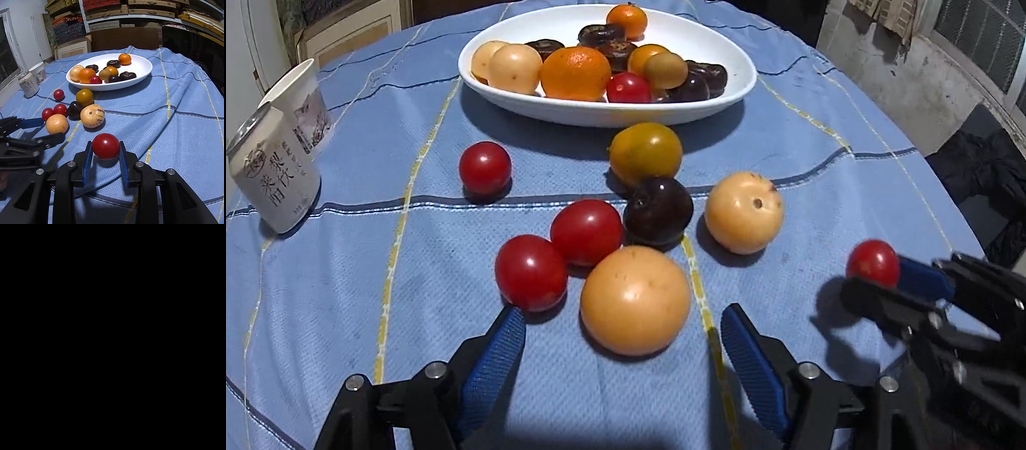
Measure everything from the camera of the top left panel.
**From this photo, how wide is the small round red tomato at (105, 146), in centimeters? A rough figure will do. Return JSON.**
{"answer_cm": 3}

